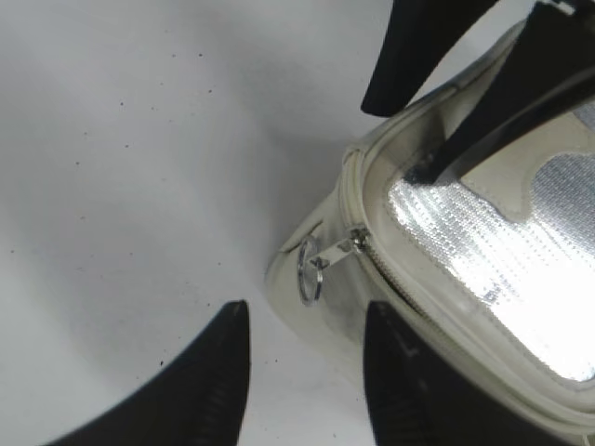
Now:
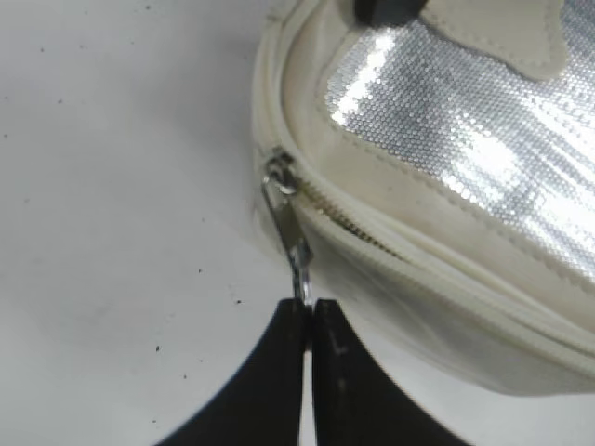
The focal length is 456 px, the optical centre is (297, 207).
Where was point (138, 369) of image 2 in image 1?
hidden
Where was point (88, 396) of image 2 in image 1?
[107, 397]
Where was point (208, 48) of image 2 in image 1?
[262, 140]
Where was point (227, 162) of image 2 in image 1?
[259, 228]
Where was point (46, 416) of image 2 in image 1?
[67, 407]
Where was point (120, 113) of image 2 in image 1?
[186, 173]
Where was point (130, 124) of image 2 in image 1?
[192, 183]
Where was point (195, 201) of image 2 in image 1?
[229, 253]
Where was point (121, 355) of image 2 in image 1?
[142, 368]
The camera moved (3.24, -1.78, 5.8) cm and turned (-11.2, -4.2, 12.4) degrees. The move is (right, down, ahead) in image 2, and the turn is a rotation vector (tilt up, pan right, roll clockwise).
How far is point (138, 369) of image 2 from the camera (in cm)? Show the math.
Same point in image 1: hidden, so can't triangulate
Depth ≈ 21.9 cm
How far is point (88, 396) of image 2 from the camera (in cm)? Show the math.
Same point in image 1: (107, 397)
Lens distortion: small
With the camera's turn undone = (107, 397) rotated by (11.2, 4.2, -12.4) degrees = (187, 326)
Shift in x = 187 - 88 = 99 px
Pixels from centre = 187 - 297 = -110 px
Depth = (focal length × move right - pixels from centre × move ahead) / shift = (456 × 3.24 - (-110) × 5.8) / 99 = (1477.44 - (-638)) / 99 = 2115.44 / 99 = 21.4 cm
